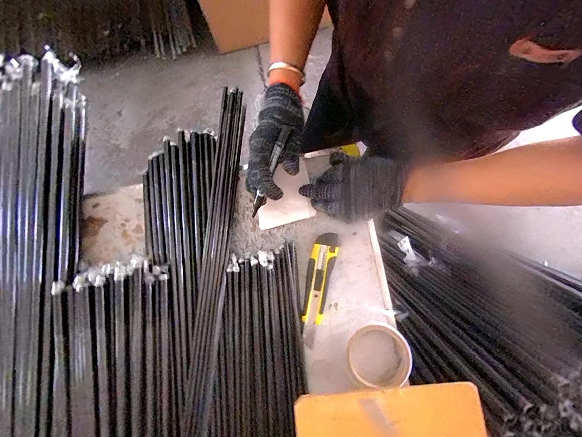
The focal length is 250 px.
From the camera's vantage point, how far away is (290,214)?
0.404 meters

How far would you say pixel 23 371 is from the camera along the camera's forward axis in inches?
14.13

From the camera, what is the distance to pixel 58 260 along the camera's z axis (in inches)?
14.86

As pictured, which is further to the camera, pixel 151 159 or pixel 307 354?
pixel 151 159

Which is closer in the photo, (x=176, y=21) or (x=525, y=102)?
(x=525, y=102)

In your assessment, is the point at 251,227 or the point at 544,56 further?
the point at 251,227

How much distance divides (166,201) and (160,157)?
7.9cm

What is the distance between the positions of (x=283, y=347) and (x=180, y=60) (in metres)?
1.461

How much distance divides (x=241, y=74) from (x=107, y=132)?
0.782 m

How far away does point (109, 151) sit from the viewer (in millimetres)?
1348

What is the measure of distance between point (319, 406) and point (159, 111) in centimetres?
157.0

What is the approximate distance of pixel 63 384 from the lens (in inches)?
13.75

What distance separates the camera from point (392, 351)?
1.235ft

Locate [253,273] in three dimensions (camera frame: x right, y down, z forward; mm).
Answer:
(-55, 81, 365)

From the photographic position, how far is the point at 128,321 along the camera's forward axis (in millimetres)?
343

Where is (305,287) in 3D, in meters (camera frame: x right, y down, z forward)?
(0.023, 0.108, 0.388)

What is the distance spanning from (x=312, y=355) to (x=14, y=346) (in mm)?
436

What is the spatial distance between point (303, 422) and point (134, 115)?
164.1cm

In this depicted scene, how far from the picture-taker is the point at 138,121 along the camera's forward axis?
1.358 m

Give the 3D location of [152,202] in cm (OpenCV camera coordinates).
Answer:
(-22.8, -2.7, 40.9)

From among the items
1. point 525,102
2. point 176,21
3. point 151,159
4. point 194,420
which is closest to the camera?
point 525,102

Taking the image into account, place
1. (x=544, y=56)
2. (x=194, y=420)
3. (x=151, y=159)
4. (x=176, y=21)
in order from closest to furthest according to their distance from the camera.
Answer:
(x=544, y=56) → (x=194, y=420) → (x=151, y=159) → (x=176, y=21)

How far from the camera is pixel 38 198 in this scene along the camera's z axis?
0.384 meters
